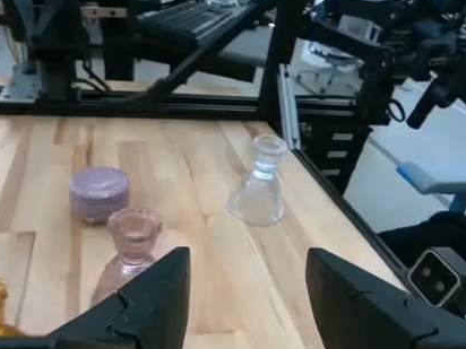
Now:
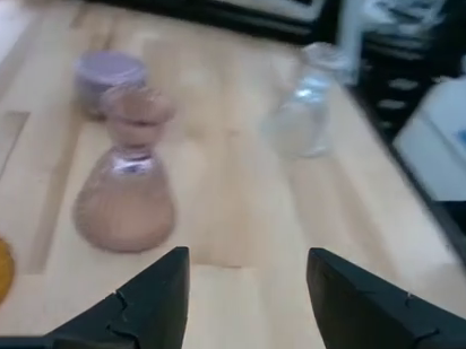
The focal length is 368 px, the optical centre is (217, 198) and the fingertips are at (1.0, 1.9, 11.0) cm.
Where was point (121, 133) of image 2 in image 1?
[124, 246]
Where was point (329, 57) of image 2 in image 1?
[274, 145]
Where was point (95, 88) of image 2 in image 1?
[89, 202]
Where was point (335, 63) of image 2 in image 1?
[279, 149]
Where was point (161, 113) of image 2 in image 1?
[152, 227]
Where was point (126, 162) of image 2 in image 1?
[129, 266]
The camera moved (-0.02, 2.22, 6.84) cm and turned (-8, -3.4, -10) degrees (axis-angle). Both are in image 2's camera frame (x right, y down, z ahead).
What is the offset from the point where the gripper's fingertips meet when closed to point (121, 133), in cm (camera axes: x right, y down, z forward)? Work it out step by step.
Same point in image 1: (124, 246)
Lens distortion: small
With the camera's turn undone = (124, 246) rotated by (8, 3.4, 10) degrees = (145, 180)
Parallax in y = 180 - 133 = 47 px
Pixels from centre = 180 - 198 = -18 px
Depth = (focal length * move down - pixels from centre * move ahead) / parallax = (368 * 2.22 - (-18) * 6.84) / 47 = (816.96 - (-123.12)) / 47 = 940.08 / 47 = 20.0 cm
Right of the camera = (x - centre x) * depth / focal length = (121 - 217) * 20.0 / 368 = -5.2 cm
Down from the camera = (y - centre y) * depth / focal length = (133 - 198) * 20.0 / 368 = -3.5 cm
Offset = (right, down, depth) - fingertips = (-5.2, -3.5, 20.0) - (1.0, 1.9, 11.0) = (-6.2, -5.4, 9.0) cm
Would closing now pinch that exact spot? no
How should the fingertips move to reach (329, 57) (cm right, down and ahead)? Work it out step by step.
Same point in image 1: (274, 145)
Lens distortion: small
With the camera's turn undone = (274, 145) rotated by (8, 3.4, 10) degrees = (312, 104)
Parallax in y = 104 - 57 = 47 px
Pixels from centre = 104 - 198 = -94 px
Depth = (focal length * move down - pixels from centre * move ahead) / parallax = (368 * 2.22 - (-94) * 6.84) / 47 = (816.96 - (-642.96)) / 47 = 1459.92 / 47 = 31.1 cm
Right of the camera ≈ 9.6 cm
Down from the camera ≈ -12.1 cm
Offset = (right, down, depth) - fingertips = (9.6, -12.1, 31.1) - (1.0, 1.9, 11.0) = (8.6, -14.0, 20.1) cm
Would closing now pinch that exact spot? no
